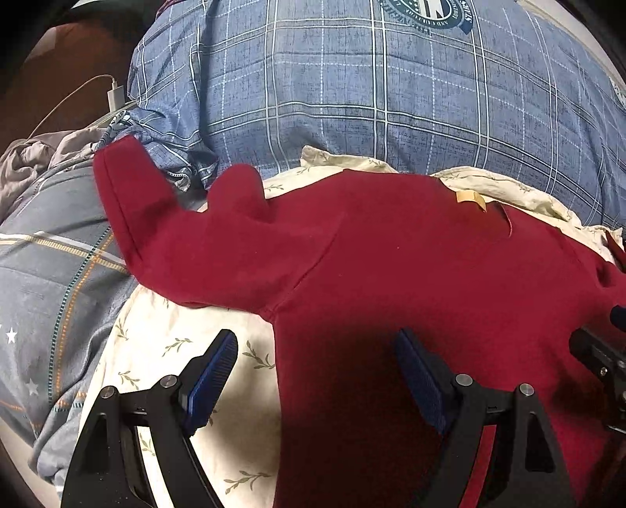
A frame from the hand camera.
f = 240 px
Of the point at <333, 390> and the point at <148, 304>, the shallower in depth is the point at <333, 390>.
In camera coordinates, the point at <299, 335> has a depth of 13.6cm.
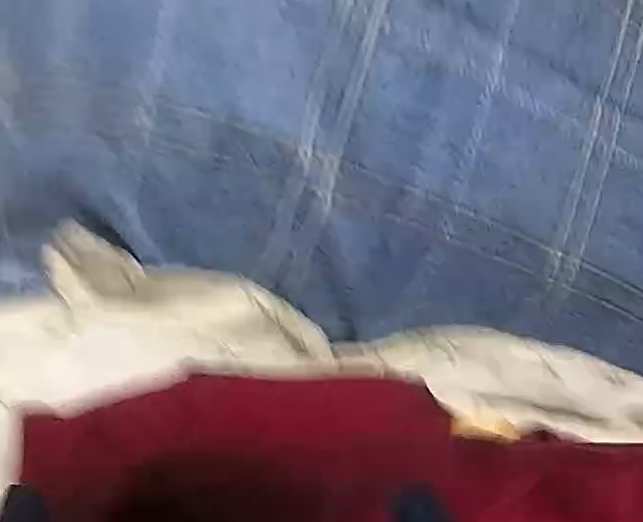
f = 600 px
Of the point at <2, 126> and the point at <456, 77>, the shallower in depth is the point at <2, 126>.
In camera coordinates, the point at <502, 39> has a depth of 26.3cm.
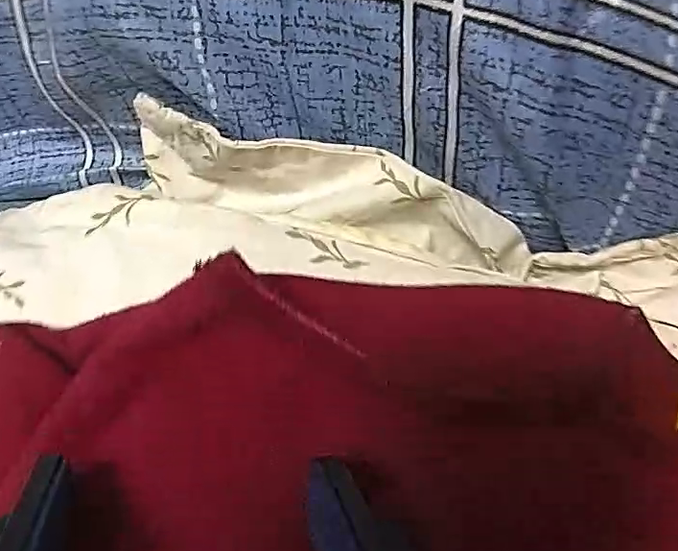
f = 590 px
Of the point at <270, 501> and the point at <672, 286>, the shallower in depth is the point at <270, 501>.
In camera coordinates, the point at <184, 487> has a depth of 11.2cm.
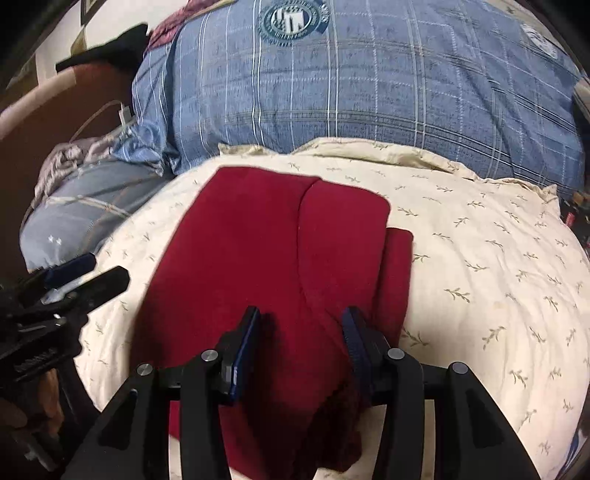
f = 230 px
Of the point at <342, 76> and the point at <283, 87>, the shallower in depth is the point at <342, 76>.
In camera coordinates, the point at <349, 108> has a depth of 30.4cm.
